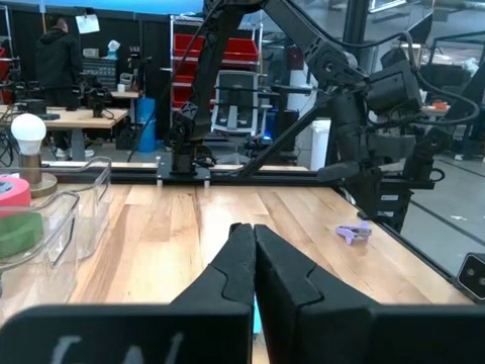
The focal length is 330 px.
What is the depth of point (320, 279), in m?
0.07
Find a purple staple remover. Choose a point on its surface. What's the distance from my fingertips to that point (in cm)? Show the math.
Where the fingertips would meet: at (255, 242), depth ≈ 11.0 cm
Purple staple remover: at (360, 232), depth ≈ 54.1 cm
Ahead = object depth - fingertip depth = 54.1 - 11.0 = 43.1 cm
Right of the fingertips ≈ 21.4 cm
Down from the fingertips ≈ 5.9 cm
Distance = sqrt(ahead^2 + right^2 + down^2) = sqrt(43.1^2 + 21.4^2 + 5.9^2) = 48.5 cm
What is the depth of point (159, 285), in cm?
39.8
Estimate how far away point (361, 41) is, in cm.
71.9
